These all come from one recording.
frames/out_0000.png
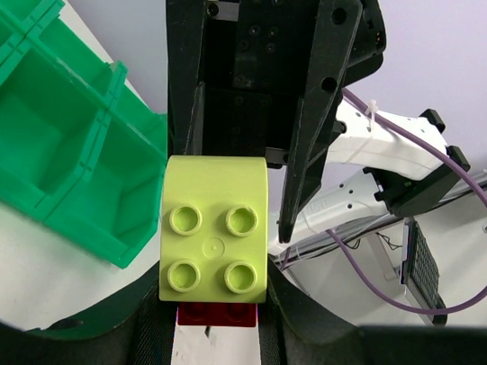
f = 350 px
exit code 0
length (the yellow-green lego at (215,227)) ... 0.044 metres
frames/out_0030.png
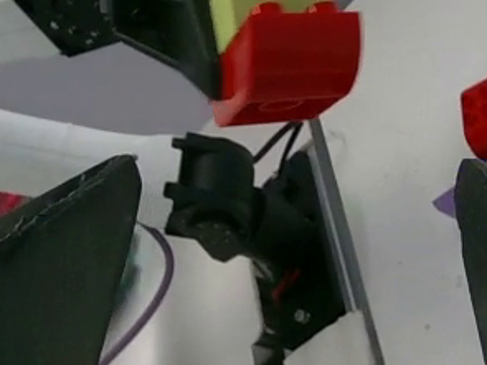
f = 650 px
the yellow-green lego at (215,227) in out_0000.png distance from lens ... 0.102 metres
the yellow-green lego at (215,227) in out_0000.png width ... 0.031 metres
